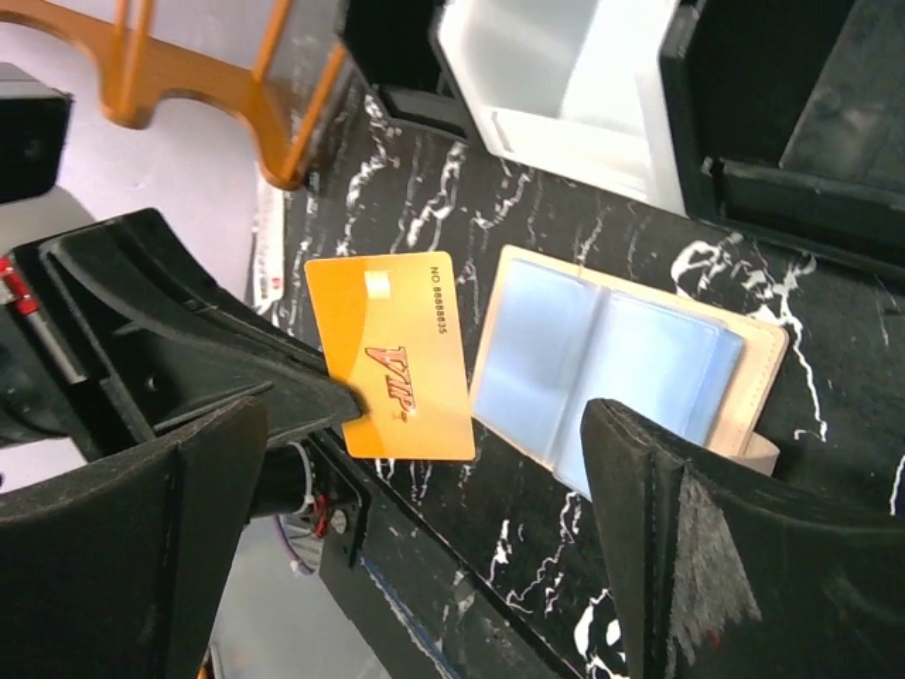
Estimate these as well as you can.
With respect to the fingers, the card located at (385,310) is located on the left.
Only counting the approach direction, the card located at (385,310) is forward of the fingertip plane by fifty-three millimetres.
